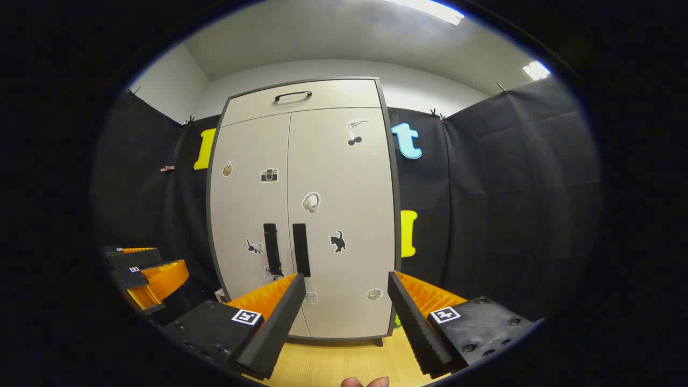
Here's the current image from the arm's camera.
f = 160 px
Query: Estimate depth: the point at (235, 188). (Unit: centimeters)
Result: Around 36.1 cm.
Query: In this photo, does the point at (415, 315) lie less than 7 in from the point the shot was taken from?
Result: Yes.
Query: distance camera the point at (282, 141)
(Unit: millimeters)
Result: The camera is 361 mm from the point at (282, 141).
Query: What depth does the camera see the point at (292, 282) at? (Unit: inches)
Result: 4.7 in from the camera.
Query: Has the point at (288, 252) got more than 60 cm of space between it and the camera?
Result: No.
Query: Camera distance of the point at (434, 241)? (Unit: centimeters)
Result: Maybe 77.2 cm.
